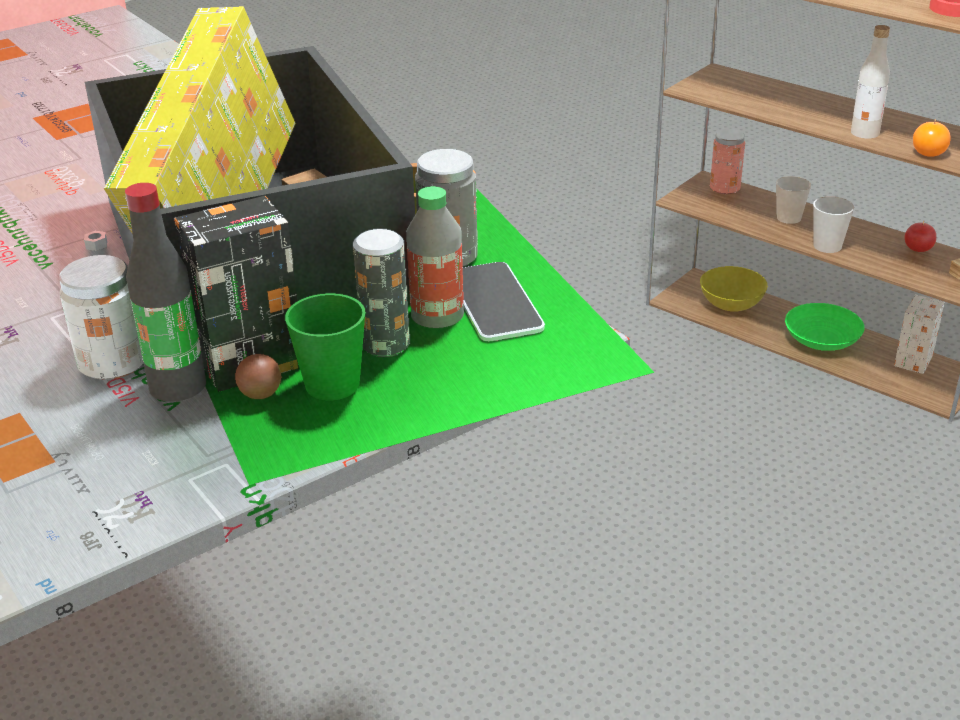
depth to the nut at pixel column 95, row 240	1.59 m
Distance (the nut at pixel column 95, row 240, the point at column 94, row 216)	0.09 m
greater camera distance (the ball at pixel column 258, row 376, the point at column 64, row 706)	the point at column 64, row 706
farther from lens, the point at column 389, row 194 or the point at column 417, row 114	the point at column 417, row 114
the bottle at pixel column 162, row 303 depth	1.26 m
camera range to the jar at pixel column 100, row 317	1.32 m
the point at column 389, row 120 observed depth	4.23 m
farthest of the point at column 840, row 5 and the point at column 94, row 216	the point at column 840, row 5
